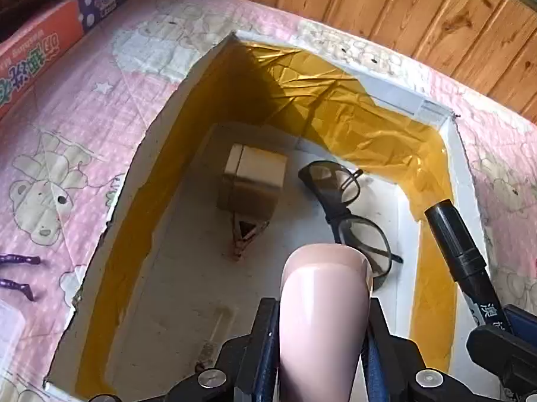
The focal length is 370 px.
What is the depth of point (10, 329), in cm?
19.5
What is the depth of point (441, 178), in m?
0.316
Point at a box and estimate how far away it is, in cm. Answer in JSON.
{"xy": [180, 130], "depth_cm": 25.8}
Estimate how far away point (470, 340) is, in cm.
13.3
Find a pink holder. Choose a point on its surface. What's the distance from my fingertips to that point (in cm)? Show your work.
Where the fingertips would meet: pixel (316, 310), depth: about 13.1 cm
Pink holder: pixel (322, 331), depth: about 8.8 cm
Ahead = object depth - fingertip depth = 8.8 - 13.1 = -4.3 cm
Right of the fingertips: about 0.2 cm
Down from the fingertips: about -0.6 cm
Distance = sqrt(ahead^2 + right^2 + down^2) = sqrt((-4.3)^2 + 0.2^2 + (-0.6)^2) = 4.3 cm
